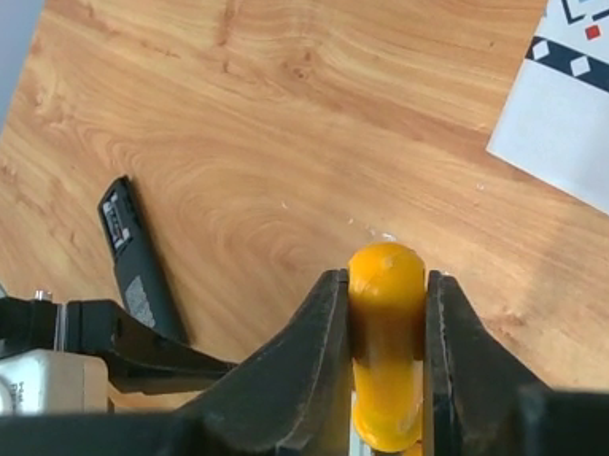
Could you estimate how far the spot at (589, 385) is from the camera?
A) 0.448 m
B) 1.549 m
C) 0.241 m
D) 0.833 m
C
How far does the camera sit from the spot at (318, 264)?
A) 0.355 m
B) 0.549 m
A
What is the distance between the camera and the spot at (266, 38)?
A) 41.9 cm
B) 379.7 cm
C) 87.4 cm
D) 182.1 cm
A
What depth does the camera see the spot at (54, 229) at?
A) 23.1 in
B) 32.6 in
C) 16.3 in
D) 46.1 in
A
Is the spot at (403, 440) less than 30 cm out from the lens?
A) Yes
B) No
A
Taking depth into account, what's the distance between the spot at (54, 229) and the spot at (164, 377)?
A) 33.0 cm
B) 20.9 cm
A
